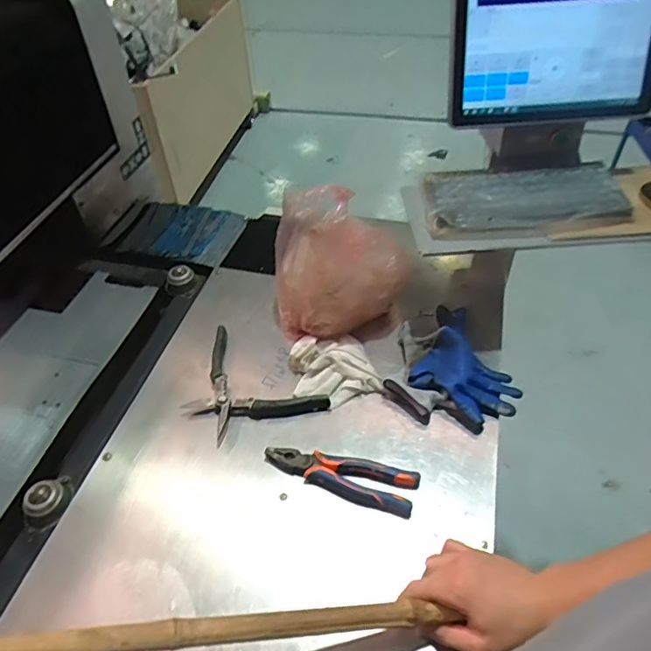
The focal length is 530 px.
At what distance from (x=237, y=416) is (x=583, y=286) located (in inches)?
53.91

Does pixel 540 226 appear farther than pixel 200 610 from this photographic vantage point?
Yes

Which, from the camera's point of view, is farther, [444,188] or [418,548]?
[444,188]

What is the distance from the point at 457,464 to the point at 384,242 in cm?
31.6

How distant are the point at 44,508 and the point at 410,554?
0.446 meters

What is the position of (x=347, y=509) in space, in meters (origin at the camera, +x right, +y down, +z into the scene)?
(0.028, 0.228, 0.662)

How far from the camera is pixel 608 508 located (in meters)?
1.441

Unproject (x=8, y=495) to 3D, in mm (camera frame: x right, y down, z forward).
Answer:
(-399, 214, 672)

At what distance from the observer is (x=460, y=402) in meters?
0.719

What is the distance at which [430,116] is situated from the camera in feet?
7.664

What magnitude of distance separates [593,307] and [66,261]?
154.4 cm

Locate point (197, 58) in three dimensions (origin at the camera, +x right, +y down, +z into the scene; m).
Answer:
(-0.524, -1.094, 2.184)

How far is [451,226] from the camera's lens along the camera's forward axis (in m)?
0.743

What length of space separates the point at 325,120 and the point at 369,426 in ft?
7.196

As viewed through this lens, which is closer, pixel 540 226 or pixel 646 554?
pixel 646 554

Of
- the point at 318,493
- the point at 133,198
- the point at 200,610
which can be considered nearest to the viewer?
the point at 200,610

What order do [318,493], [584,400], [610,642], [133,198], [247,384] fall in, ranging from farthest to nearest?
[584,400], [133,198], [247,384], [318,493], [610,642]

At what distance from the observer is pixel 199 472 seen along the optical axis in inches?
27.13

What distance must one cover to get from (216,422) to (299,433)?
4.51 inches

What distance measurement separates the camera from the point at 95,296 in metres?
0.907

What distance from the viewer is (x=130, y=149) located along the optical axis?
1030 mm

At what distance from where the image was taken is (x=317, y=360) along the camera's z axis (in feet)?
2.552

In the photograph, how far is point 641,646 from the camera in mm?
270
